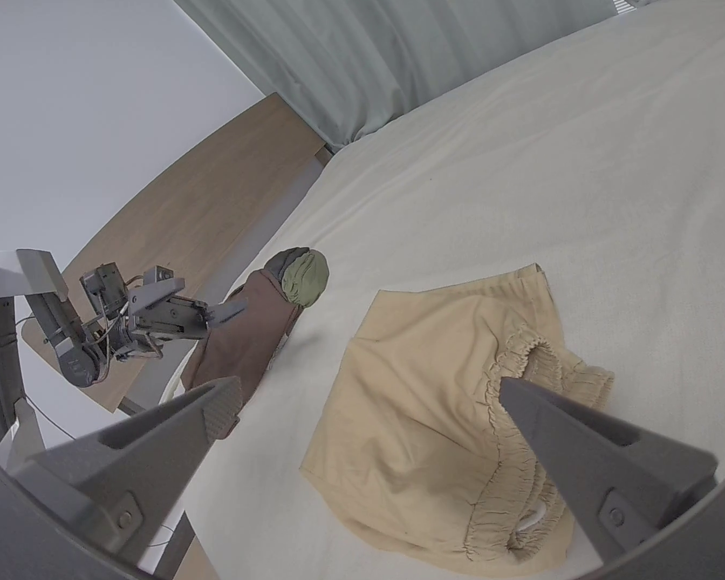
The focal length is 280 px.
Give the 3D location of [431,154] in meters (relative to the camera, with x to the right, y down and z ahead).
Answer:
(0.166, -0.317, 0.599)

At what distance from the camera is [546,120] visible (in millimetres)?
386

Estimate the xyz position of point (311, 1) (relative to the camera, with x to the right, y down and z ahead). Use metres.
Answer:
(-0.224, -1.167, 0.769)

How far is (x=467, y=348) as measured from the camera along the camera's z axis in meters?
0.24

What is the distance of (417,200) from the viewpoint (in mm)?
512

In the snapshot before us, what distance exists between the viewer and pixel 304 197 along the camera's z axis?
3.756 ft

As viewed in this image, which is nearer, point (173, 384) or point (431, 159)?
point (431, 159)

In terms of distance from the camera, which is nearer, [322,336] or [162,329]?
[162,329]

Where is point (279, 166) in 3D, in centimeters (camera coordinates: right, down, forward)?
(-39.1, -55.7, 117.9)

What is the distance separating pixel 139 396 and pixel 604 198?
3.985 feet

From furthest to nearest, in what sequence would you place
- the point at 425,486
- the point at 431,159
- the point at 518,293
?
1. the point at 431,159
2. the point at 518,293
3. the point at 425,486

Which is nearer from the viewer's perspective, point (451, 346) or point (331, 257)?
point (451, 346)

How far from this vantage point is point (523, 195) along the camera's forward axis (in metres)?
0.33

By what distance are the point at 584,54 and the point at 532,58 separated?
0.24 meters

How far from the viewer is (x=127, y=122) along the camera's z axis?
0.78 metres

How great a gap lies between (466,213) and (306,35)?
3.912ft

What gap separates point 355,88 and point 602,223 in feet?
4.03

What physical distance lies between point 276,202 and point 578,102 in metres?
1.13

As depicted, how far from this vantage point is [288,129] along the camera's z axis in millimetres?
1220

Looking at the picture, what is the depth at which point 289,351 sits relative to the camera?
0.49m

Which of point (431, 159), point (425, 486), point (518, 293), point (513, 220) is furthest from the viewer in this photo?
point (431, 159)

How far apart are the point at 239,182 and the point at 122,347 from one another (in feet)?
3.08

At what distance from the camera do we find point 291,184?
1224 millimetres
